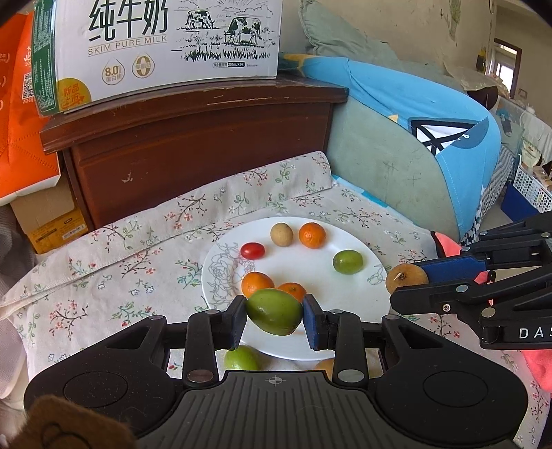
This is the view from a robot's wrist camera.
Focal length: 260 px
dist the spot at <199, 162> to the green fruit seen at <274, 312> (inches)	10.5
dist the spot at <143, 283> to the spot at <153, 150> (inches)	6.3
dist the spot at <298, 93> to the spot at <70, 322> (inches)	16.9
